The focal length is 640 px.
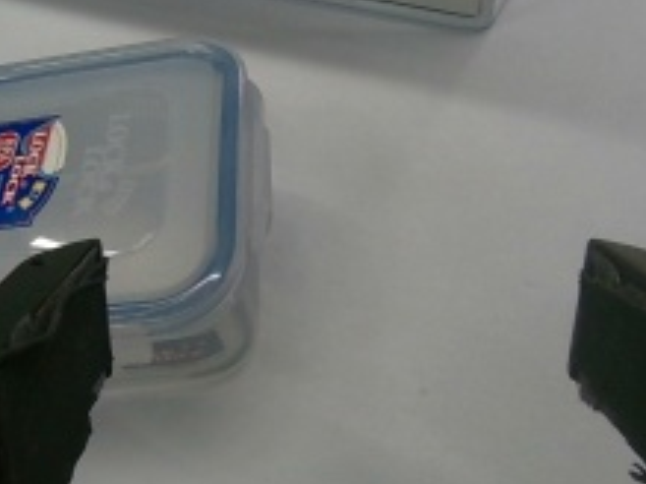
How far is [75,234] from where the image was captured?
0.478 feet

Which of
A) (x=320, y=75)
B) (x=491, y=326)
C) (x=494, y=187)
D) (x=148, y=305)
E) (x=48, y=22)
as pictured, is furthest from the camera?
(x=48, y=22)

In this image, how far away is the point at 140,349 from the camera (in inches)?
5.58

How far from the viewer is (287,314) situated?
18.9 cm

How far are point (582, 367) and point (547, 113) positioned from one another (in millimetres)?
148

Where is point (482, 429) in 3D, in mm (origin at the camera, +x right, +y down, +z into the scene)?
(40, 48, 165)

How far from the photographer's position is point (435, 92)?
0.765 feet

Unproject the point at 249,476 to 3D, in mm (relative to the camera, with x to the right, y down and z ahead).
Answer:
(-19, 60, 164)

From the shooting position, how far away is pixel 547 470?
15.9 cm

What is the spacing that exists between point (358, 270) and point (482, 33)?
0.114 metres

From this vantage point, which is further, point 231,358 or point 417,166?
point 417,166

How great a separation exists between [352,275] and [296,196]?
0.036m

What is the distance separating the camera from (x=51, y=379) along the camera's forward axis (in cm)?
7.3

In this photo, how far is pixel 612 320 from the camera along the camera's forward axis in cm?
8.7

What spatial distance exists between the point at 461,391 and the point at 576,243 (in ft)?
0.191

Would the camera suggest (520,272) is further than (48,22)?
No

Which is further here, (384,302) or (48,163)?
(384,302)

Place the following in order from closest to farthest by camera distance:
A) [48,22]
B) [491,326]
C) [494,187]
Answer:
[491,326] → [494,187] → [48,22]

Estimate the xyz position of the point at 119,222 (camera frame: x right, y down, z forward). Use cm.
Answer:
(-4.7, -0.4, 14.7)

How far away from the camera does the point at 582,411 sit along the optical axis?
0.544ft

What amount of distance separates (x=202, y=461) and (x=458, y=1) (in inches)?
7.28

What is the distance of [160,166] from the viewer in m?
0.155

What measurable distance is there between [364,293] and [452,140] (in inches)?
2.60
